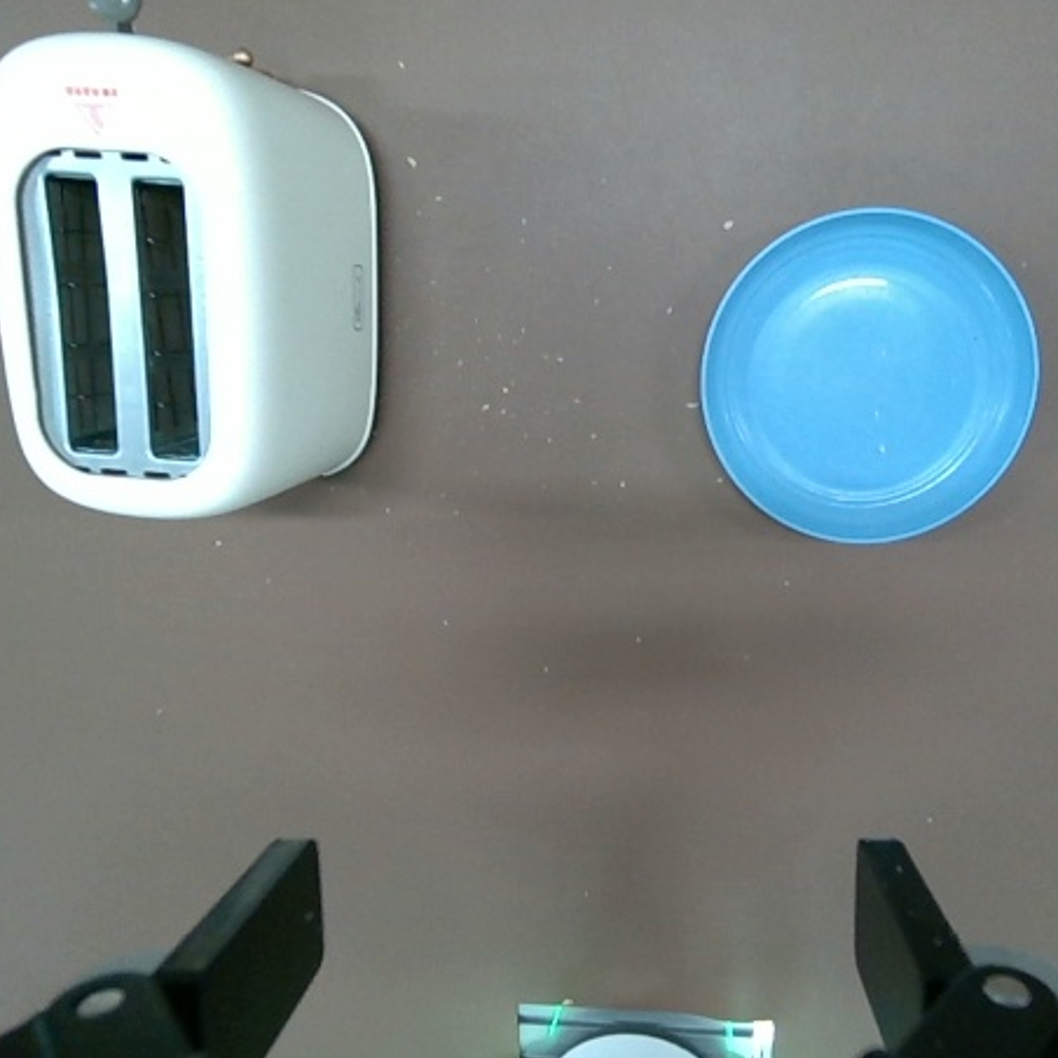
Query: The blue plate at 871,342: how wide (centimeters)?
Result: ~19.8 cm.
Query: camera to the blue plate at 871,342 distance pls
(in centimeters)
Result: ~55.0 cm.
